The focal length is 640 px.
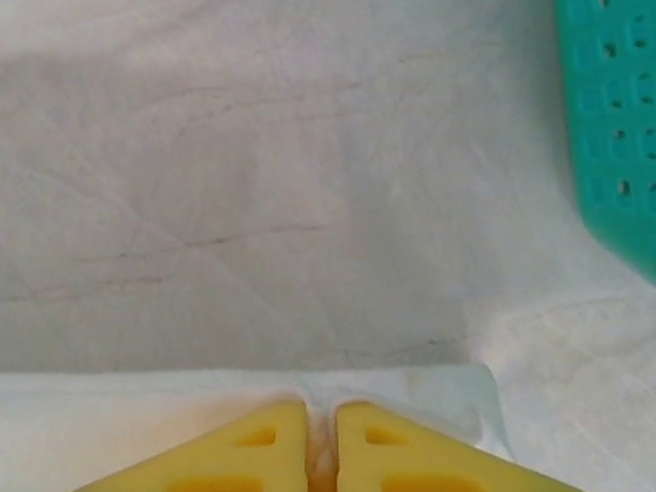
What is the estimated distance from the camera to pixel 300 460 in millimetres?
76

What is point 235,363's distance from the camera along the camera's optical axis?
15.8 centimetres

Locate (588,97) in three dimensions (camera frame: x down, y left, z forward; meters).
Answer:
(-0.035, -0.061, 0.147)

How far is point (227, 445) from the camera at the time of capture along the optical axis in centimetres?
7.8

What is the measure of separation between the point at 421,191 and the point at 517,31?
0.049 metres

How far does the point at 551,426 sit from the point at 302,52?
0.120m

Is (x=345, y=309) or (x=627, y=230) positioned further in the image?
(x=345, y=309)

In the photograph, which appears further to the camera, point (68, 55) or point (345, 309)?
point (345, 309)

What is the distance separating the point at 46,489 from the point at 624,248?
13.0 cm

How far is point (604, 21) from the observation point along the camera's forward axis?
13.2 centimetres

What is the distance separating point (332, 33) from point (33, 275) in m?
0.092

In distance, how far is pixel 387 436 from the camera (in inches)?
3.26

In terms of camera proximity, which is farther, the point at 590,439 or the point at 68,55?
the point at 590,439

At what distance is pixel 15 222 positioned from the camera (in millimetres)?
143

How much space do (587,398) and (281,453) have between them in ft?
0.426

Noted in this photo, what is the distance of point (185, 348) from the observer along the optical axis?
0.155 m

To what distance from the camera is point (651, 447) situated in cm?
18.6

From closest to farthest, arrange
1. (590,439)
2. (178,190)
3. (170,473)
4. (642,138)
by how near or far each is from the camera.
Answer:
1. (170,473)
2. (642,138)
3. (178,190)
4. (590,439)

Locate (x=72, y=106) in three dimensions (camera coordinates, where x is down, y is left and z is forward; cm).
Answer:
(-3.2, 5.9, 14.3)

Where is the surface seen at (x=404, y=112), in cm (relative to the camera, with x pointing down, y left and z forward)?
(-3.4, -1.9, 15.9)

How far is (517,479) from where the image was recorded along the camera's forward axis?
0.230 ft

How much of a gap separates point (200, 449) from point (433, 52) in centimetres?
11.8

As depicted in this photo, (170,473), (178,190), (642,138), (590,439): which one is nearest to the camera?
(170,473)
